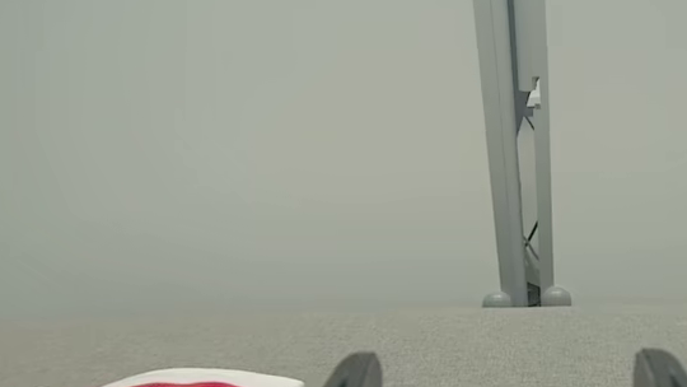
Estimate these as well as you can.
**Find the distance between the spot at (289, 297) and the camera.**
Around 890 mm

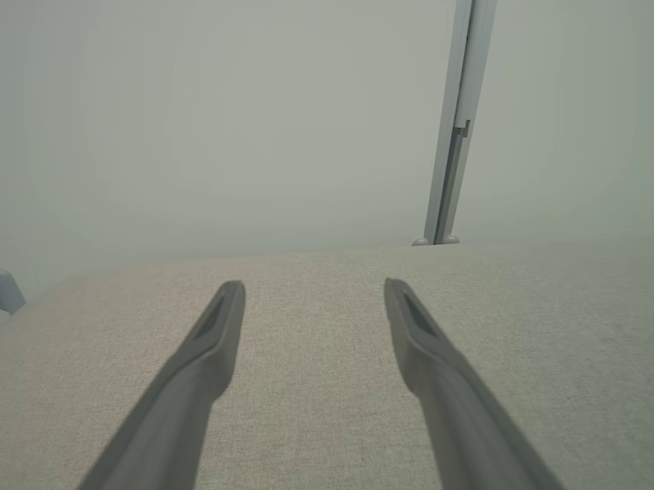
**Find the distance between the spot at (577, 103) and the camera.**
Around 754 mm

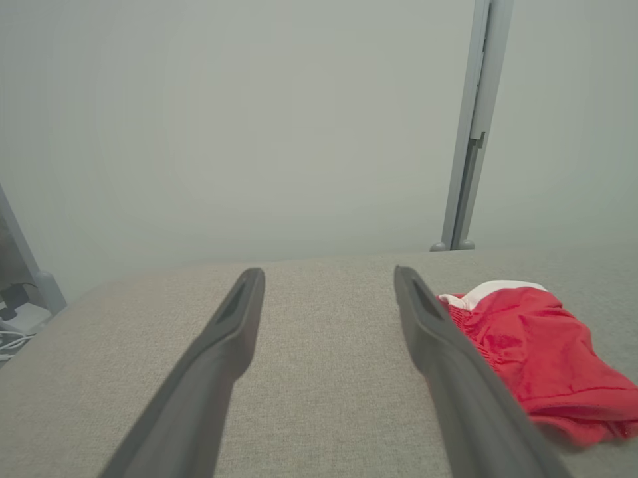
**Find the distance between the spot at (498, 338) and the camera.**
Around 259 mm

